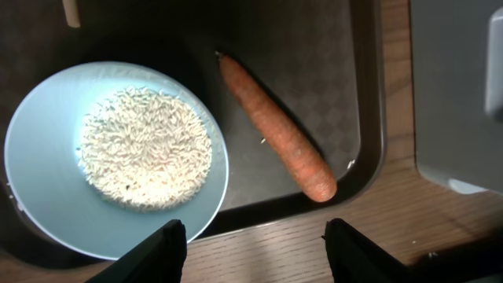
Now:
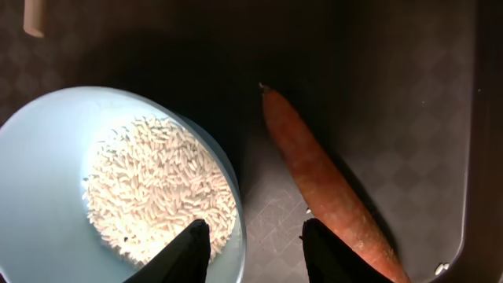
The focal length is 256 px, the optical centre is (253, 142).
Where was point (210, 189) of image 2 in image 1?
[189, 136]
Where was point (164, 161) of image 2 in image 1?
[149, 120]
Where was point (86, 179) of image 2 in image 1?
[78, 149]
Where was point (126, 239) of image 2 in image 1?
[128, 187]
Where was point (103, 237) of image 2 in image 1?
[104, 193]
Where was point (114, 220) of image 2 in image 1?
[114, 174]
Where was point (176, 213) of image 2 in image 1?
[167, 157]
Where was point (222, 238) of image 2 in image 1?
[204, 171]
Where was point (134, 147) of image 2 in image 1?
[120, 114]
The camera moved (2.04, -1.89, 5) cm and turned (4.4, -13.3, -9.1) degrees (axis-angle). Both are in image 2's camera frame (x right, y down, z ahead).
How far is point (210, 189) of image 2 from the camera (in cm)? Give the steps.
Same point in image 1: (189, 136)
Lens distortion: small
Without the rotation = (189, 136) rotated by (-4.4, 13.3, 9.1) degrees = (250, 150)
Shift in x = 250 - 210 = 40 px
Pixels from centre = 250 - 253 = -3 px
Depth = (focal length × move right - pixels from centre × move ahead) / shift = (256 × 2.04 - (-3) × 5) / 40 = (522.24 - (-15)) / 40 = 537.24 / 40 = 13.4 cm
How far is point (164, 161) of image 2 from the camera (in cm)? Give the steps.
Same point in image 1: (149, 120)
Lens distortion: small
Without the rotation = (149, 120) rotated by (-4.4, 13.3, 9.1) degrees = (216, 130)
Shift in x = 216 - 164 = 52 px
Pixels from centre = 216 - 253 = -37 px
Depth = (focal length × move right - pixels from centre × move ahead) / shift = (256 × 2.04 - (-37) × 5) / 52 = (522.24 - (-185)) / 52 = 707.24 / 52 = 13.6 cm
